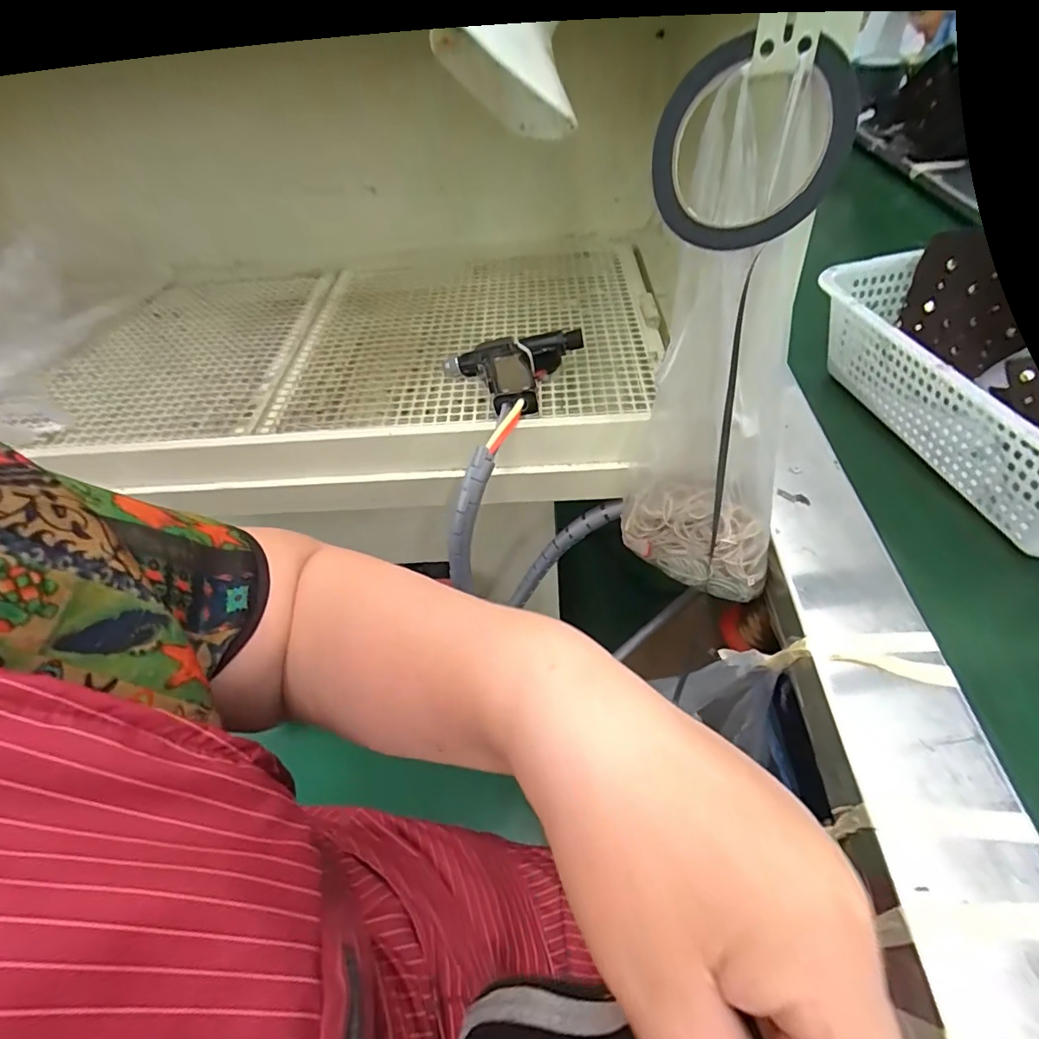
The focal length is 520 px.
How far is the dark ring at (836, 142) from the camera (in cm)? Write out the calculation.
Edge pixels: (748, 32), (748, 248)
Real size ≈ 13.3 cm
Size in the image = 248 − 32 = 216 px
Depth = focal length × real size / size in the image = 520 × 13.3 / 216 = 32.0 cm
